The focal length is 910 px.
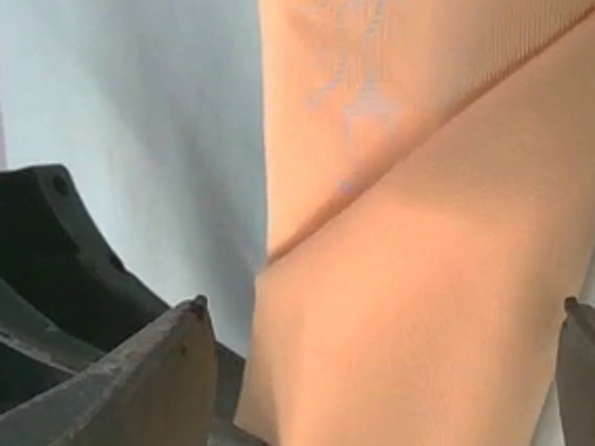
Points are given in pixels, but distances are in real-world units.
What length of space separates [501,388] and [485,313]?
0.056ft

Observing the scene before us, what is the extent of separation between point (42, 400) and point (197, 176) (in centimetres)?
20.2

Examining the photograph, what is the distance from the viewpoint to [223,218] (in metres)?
0.29

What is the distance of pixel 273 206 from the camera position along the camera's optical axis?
0.20 m

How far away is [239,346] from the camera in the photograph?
30.7 cm

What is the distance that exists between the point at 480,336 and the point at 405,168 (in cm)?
3.3

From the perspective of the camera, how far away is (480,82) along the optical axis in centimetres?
14.0

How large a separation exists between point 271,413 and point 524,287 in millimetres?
92

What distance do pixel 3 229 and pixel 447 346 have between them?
153mm

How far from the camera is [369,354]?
0.591ft

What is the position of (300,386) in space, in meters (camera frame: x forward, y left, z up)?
(0.206, -0.001, -0.037)

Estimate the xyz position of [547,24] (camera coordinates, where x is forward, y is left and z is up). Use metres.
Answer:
(0.129, -0.037, 0.029)

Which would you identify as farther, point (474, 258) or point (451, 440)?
point (451, 440)

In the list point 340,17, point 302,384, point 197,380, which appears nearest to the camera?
point 197,380

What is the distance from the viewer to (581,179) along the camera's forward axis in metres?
0.14

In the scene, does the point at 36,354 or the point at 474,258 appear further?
the point at 36,354

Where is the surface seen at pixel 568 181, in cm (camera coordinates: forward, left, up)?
(13.9, -4.3, 0.7)

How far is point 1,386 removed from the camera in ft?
0.77

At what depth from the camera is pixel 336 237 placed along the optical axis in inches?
6.97

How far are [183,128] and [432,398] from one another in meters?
0.16

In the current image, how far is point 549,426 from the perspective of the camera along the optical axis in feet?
0.58

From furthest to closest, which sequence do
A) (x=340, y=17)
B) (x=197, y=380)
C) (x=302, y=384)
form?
(x=302, y=384) → (x=340, y=17) → (x=197, y=380)
